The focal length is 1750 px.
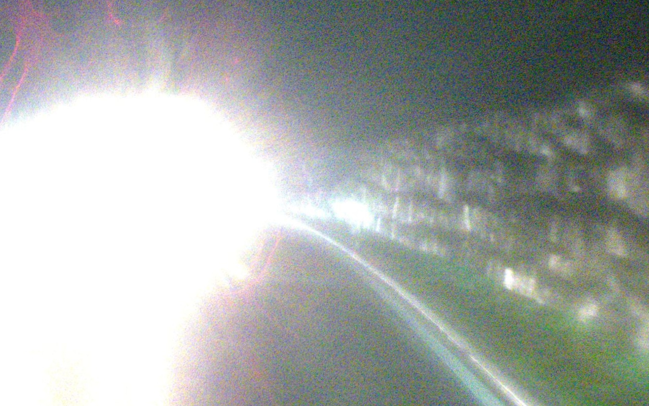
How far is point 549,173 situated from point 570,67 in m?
23.5

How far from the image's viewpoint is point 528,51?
46.8 meters

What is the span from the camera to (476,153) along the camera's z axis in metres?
27.2

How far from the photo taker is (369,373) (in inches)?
538

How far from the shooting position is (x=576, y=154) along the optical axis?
18.1 meters

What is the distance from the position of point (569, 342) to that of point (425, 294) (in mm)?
7983

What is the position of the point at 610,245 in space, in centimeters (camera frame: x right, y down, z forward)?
(250, 36, 1530)

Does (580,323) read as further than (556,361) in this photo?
Yes

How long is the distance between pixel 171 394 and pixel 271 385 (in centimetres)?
77

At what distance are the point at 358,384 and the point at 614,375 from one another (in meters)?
1.98

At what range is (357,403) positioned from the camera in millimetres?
11845

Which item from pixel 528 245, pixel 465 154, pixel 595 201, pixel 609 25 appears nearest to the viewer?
pixel 595 201

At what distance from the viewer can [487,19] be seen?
51.9 metres

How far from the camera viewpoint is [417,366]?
14.2 metres

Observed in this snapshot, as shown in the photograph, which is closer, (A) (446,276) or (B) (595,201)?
(B) (595,201)

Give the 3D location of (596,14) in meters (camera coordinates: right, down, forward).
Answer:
(5.84, -4.02, 37.47)

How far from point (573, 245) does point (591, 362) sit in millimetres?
4294

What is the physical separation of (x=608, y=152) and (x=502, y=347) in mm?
2285

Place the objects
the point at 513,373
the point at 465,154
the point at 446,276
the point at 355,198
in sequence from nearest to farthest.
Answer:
the point at 513,373, the point at 446,276, the point at 465,154, the point at 355,198

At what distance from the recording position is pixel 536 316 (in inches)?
659

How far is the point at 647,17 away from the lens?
33.1 meters

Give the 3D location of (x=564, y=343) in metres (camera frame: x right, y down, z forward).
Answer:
(1.99, 1.15, 14.51)
